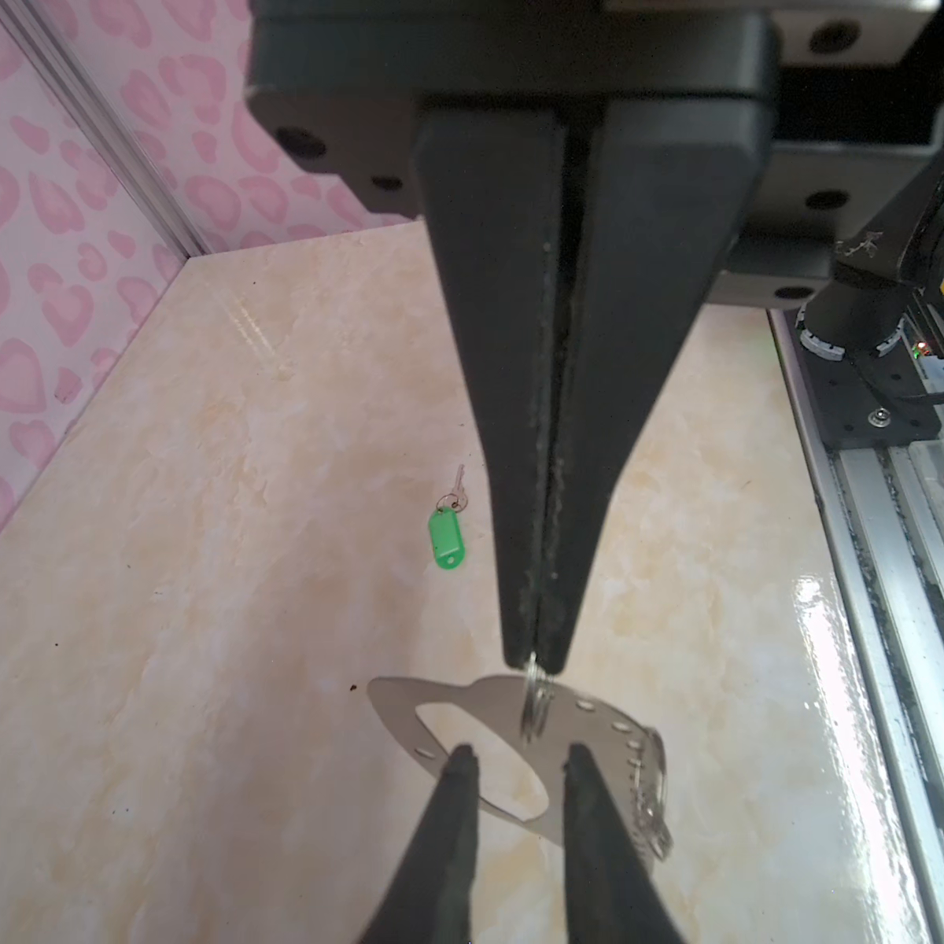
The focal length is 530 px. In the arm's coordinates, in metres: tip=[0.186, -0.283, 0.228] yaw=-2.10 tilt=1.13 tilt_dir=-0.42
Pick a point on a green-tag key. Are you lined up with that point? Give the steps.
Green-tag key: pixel (449, 552)
Spot straight below the gripper: (606, 857)
Error right in the picture ≈ -0.092 m
Error up in the picture ≈ 0.171 m
Picture right, in the arm's axes = (cos(yaw), sin(yaw)) = (cos(-2.10), sin(-2.10)) = (-0.505, -0.863)
Picture up, in the arm's axes = (-sin(yaw), cos(yaw)) = (0.863, -0.505)
Move = error right · picture right + error up · picture up = -0.092 · (-0.505, -0.863) + 0.171 · (0.863, -0.505) = (0.194, -0.007) m
Goal = tip + move = (0.186, -0.283) + (0.194, -0.007) = (0.380, -0.290) m
Length of the move = √(0.194² + (-0.007)²) = 0.194 m
Lined up (within 0.02 m)? 0.194 ≥ 0.02, so no
